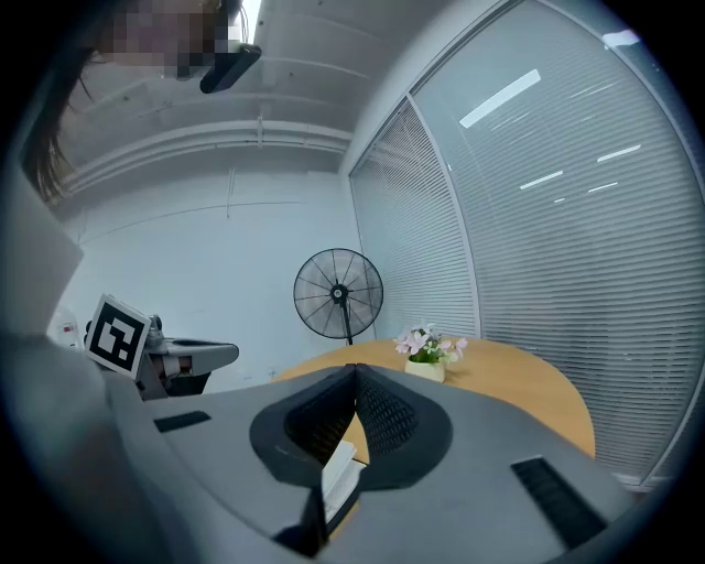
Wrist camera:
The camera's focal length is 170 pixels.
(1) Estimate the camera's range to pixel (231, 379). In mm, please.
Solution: 1331 mm
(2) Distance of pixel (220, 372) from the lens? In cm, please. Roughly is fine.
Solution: 129 cm
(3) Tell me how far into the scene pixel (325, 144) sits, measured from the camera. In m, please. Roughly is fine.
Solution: 1.60 m
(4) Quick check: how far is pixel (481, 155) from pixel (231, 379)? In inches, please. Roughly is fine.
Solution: 102 in
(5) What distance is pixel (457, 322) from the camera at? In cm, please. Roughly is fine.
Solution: 86 cm
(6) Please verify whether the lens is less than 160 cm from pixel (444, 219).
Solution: yes
